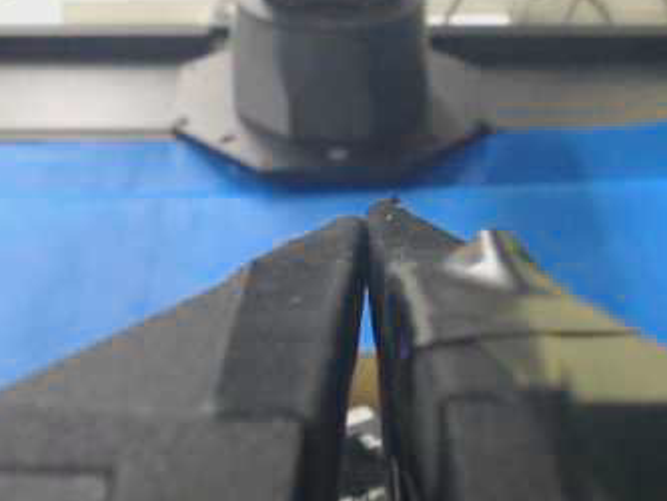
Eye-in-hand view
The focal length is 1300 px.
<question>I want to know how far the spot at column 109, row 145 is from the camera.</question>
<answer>82.7 cm or so.</answer>
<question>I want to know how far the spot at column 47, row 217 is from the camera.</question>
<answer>75.5 cm or so.</answer>
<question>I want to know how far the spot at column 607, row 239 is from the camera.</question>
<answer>74.0 cm or so.</answer>
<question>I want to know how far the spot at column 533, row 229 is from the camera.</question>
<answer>74.7 cm or so.</answer>
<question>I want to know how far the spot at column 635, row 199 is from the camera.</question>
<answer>77.7 cm or so.</answer>
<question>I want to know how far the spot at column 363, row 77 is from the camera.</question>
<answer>76.8 cm or so.</answer>
